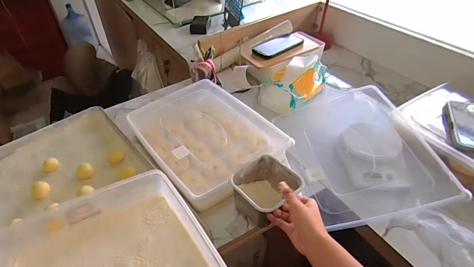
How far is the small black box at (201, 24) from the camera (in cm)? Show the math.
Endpoints: (189, 25), (210, 25)
True span ≈ 9.4 cm
Span in the image = 210 - 189 = 21 px
Focal length ≈ 280 px
Depth = focal length × true span / span in the image = 280 × 9.4 / 21 = 125.3 cm
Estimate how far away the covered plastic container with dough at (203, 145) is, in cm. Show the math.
Endpoints: (127, 115), (293, 143)
True span ≈ 43.9 cm
Span in the image = √((293 - 127)² + (143 - 115)²) = 168 px
Depth = focal length × true span / span in the image = 280 × 43.9 / 168 = 73.2 cm
